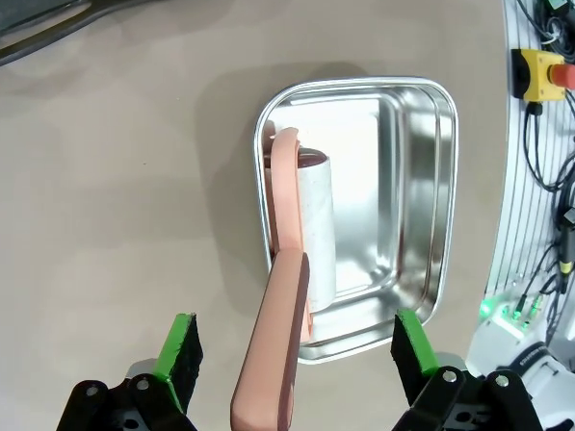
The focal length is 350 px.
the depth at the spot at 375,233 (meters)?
approx. 0.272 m
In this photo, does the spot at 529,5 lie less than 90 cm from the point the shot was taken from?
yes
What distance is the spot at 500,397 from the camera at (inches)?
approx. 3.0 in
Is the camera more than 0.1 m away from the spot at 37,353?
yes
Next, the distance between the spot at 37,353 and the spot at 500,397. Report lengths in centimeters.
approx. 32.2 cm
